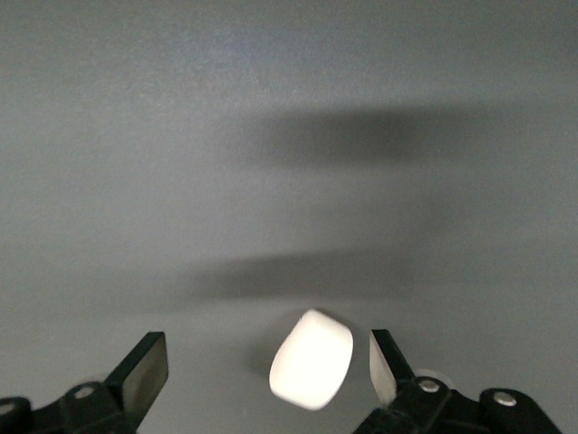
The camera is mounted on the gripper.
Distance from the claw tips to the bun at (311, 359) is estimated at 6.6 centimeters.
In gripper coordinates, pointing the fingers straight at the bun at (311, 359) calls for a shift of 2.2 centimeters to the right and 3.0 centimeters down.
